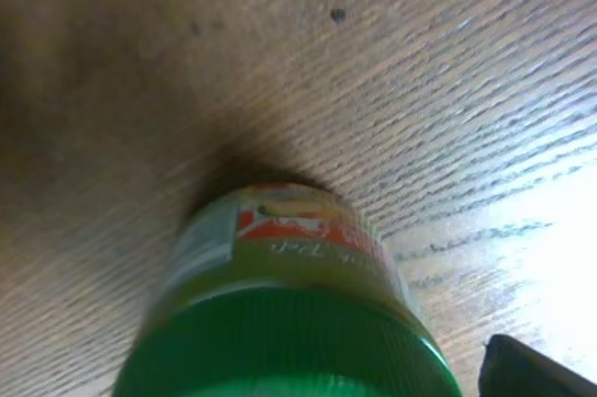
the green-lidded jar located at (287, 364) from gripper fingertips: 32mm
